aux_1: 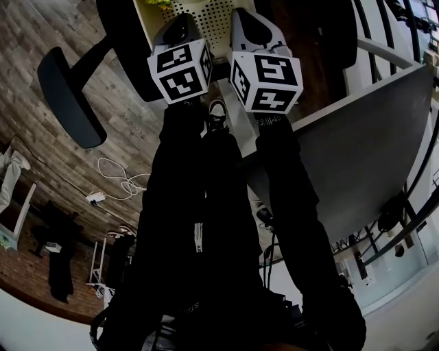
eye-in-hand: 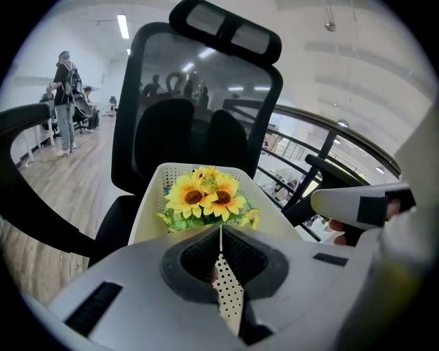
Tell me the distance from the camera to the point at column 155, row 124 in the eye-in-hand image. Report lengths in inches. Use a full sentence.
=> The point at column 155, row 124 in the eye-in-hand image sits about 8.6 inches away.
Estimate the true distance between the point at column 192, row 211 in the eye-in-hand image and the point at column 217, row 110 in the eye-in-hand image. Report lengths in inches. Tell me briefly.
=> Close to 10.6 inches.
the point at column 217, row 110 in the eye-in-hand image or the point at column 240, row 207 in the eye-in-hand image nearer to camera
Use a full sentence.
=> I'd say the point at column 240, row 207 in the eye-in-hand image.
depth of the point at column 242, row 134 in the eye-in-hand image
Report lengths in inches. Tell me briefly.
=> Roughly 12.6 inches from the viewpoint.
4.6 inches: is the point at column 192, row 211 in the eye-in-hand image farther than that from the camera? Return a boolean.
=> True
